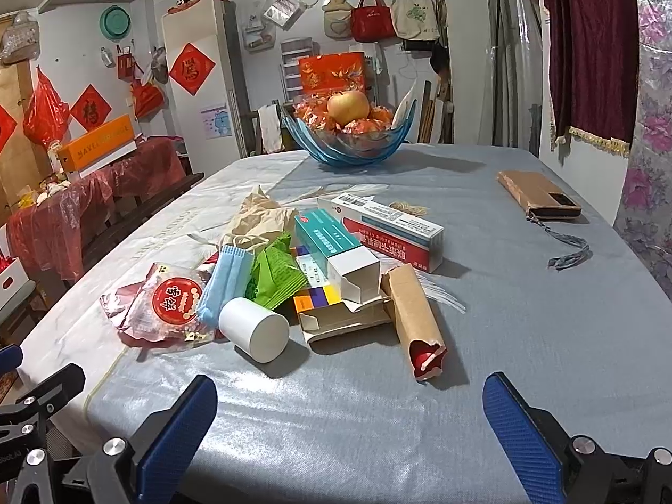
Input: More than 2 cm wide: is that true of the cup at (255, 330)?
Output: yep
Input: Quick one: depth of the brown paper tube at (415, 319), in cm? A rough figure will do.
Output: 21 cm
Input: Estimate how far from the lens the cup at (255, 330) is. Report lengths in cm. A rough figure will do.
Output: 21 cm
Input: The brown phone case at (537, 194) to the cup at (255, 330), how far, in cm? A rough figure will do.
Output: 40 cm
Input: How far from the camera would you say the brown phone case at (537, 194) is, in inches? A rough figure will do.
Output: 15 in
